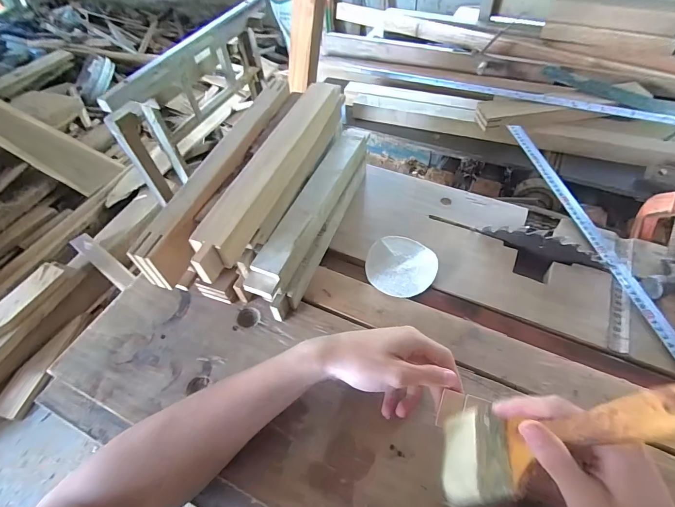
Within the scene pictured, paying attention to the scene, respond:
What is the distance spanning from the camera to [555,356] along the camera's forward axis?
1.273ft

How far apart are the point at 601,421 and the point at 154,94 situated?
1403 millimetres

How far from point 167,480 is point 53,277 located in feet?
4.938

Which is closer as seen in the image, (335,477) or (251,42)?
(335,477)

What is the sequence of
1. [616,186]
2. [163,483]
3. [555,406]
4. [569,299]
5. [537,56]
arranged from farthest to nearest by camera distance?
[537,56] > [616,186] > [569,299] > [163,483] > [555,406]

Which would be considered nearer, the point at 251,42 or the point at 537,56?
the point at 537,56

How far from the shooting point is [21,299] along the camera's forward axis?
1372mm

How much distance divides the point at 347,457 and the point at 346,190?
13.79 inches

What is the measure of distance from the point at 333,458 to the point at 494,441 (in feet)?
0.505

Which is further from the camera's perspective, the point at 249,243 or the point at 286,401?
the point at 249,243

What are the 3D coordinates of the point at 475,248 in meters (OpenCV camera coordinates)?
(0.195, -0.007, 0.491)

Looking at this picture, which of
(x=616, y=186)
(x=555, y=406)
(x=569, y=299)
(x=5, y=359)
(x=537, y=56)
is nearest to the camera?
(x=555, y=406)

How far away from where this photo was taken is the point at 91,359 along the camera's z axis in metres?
0.423

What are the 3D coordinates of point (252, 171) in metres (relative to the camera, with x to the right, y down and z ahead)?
(-0.091, -0.088, 0.395)

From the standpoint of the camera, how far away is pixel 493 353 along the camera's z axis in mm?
394

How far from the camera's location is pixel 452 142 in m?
0.770

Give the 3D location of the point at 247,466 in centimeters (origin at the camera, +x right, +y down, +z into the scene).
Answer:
(-8.6, 20.5, 33.9)

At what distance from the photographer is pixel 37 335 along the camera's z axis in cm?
142.8

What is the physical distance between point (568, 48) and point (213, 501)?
1168 mm

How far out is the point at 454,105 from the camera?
2.587 ft

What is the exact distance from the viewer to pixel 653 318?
0.403m

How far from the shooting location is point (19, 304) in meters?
1.368

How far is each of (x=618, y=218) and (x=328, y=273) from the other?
2.129 ft
